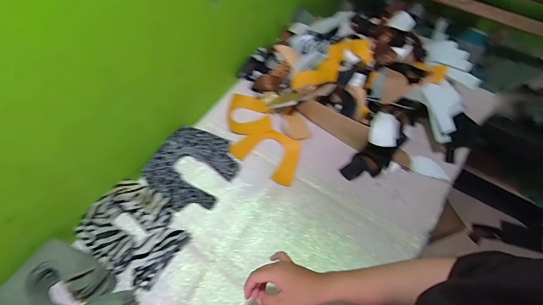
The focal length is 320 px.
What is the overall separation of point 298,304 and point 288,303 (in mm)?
14

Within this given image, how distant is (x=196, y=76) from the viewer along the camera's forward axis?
769 mm

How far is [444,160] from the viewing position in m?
0.78

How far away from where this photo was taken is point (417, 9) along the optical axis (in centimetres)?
133.5

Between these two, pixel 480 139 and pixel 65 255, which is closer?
pixel 65 255

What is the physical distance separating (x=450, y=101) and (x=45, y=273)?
94.8cm

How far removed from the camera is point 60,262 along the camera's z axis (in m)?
0.62

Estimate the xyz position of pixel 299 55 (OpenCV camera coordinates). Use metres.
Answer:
(0.079, -0.271, 0.891)

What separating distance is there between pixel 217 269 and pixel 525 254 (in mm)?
1470

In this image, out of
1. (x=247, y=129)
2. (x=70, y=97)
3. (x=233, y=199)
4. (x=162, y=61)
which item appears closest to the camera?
(x=70, y=97)

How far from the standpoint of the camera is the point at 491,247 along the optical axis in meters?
1.43

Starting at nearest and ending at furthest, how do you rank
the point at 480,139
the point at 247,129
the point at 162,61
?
the point at 162,61
the point at 247,129
the point at 480,139

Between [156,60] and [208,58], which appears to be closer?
[156,60]

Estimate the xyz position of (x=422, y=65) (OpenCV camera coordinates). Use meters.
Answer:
(0.353, -0.204, 0.751)

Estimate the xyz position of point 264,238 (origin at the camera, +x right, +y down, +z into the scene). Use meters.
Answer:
(-0.015, 0.183, 0.684)

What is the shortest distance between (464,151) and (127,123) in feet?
2.59

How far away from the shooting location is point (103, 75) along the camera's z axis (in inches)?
21.00

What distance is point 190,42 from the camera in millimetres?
696

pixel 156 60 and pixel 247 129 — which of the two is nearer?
pixel 156 60

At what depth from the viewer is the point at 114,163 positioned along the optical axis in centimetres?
69.7

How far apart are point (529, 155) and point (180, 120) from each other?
1.08 meters

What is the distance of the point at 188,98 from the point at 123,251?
14.71 inches

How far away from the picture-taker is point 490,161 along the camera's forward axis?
1.25m
